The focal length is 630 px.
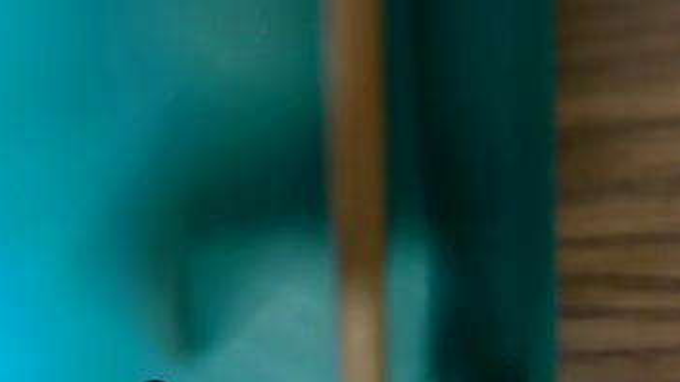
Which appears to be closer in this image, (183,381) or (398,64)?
(398,64)

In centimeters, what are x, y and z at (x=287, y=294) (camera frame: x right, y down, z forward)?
(-0.8, 1.6, 9.7)

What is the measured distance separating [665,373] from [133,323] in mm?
87

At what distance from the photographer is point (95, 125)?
88 mm

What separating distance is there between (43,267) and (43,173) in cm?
1.7

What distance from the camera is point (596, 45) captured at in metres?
0.08

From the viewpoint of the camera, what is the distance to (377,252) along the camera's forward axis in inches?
3.65

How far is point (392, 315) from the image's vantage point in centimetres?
9.8

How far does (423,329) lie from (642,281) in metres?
0.03

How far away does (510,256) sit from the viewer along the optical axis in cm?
9.1

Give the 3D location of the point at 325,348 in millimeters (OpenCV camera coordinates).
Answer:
(-3, 25, 100)

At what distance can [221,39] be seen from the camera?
0.08 meters

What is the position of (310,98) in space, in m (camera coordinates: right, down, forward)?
(-0.004, -0.013, 0.085)

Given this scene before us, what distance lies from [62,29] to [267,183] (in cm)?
3.5

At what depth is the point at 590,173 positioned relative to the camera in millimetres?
90

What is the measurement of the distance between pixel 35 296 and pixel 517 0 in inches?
3.38

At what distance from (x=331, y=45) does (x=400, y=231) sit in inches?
1.13

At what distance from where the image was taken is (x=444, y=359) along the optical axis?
0.324 feet

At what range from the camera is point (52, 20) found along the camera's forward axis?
0.08m

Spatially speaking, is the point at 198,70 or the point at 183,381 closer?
the point at 198,70
